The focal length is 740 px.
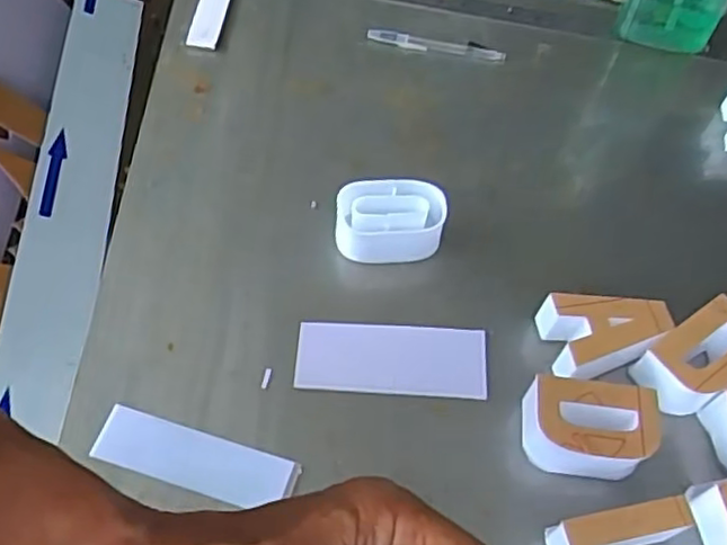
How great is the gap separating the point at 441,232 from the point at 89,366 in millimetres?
280

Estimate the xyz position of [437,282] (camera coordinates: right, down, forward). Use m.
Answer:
(0.059, 0.008, 0.586)

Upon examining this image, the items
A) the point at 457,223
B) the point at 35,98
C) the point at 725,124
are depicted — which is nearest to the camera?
the point at 457,223

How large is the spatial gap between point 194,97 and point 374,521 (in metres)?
0.504

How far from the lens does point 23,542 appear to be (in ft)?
0.842

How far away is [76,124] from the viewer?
1.565 meters

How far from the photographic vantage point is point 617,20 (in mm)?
753

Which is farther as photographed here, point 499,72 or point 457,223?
point 499,72

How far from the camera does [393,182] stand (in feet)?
1.912

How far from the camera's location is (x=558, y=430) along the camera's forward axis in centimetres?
48.1

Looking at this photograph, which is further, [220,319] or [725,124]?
[725,124]

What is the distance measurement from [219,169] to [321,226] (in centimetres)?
10.3

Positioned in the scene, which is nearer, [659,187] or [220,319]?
[220,319]

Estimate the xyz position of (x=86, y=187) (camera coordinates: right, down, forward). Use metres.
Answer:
(-0.587, -0.180, 1.568)

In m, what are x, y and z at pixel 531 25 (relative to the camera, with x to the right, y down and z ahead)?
(0.172, -0.254, 0.750)

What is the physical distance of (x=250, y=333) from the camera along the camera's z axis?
1.806 ft

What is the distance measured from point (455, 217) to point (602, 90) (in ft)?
0.781

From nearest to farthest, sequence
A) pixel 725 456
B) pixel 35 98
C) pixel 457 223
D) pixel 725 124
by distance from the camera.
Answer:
pixel 725 456 → pixel 457 223 → pixel 725 124 → pixel 35 98

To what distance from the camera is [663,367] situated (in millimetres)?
516

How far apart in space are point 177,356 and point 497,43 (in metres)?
0.441

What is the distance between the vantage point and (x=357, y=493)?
263 mm

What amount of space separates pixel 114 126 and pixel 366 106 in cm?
107.9

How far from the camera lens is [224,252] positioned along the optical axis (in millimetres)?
592
